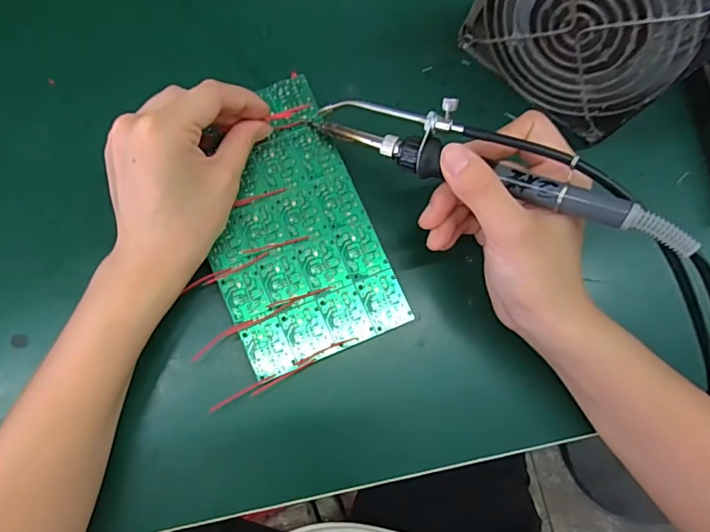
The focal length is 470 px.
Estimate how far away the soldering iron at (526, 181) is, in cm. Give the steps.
Opposite edges: (335, 104), (685, 258)
Real span across the line of sight ≈ 20.1 cm
Span in the image = √((685 - 335)² + (258 - 104)²) = 382 px
Distance from the camera = focal length · real span / span in the image = 470 · 20.1 / 382 = 24.7 cm
